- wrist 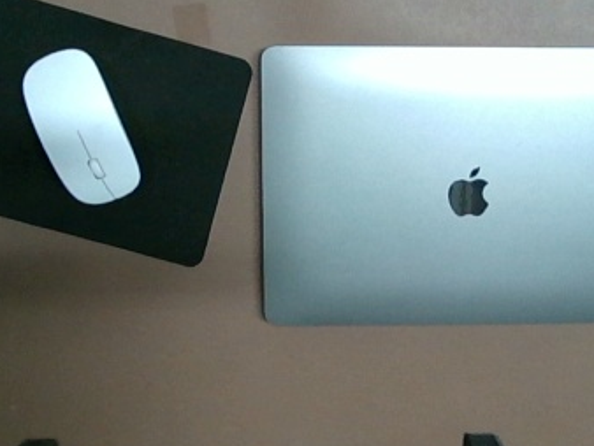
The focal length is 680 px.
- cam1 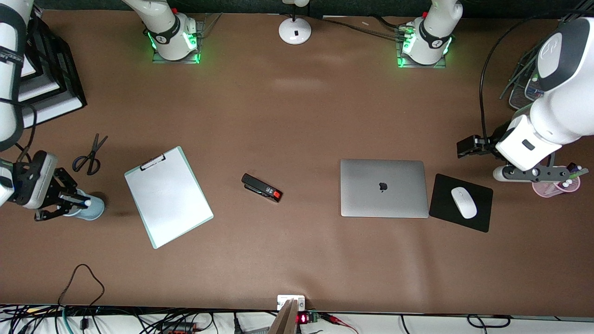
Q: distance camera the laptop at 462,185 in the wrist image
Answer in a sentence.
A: I'd say 504 mm.
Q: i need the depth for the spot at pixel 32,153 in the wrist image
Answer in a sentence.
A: I'd estimate 502 mm.
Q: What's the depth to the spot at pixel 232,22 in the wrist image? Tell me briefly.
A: Maybe 482 mm.
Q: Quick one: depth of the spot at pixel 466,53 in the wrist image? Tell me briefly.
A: 482 mm or so.
